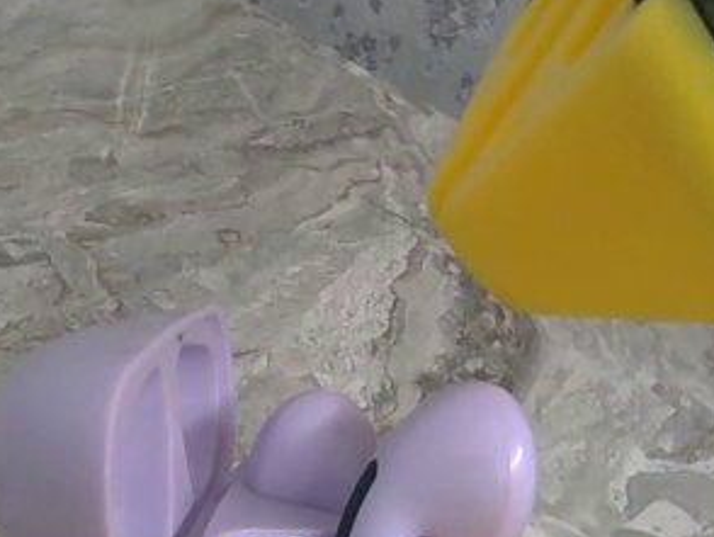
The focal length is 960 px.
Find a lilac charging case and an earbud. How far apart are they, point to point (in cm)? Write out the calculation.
Lilac charging case: pixel (122, 504), depth: about 7.1 cm
Earbud: pixel (450, 475), depth: about 7.2 cm
Gap in the image plane: about 2.5 cm
Depth gap = 7.2 - 7.1 = 0.1 cm
Distance = sqrt(gap in the image plane^2 + depth gap^2) = sqrt(2.5^2 + 0.1^2) = 2.5 cm
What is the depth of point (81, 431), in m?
0.067
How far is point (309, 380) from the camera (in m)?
0.405
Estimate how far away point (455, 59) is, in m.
0.683
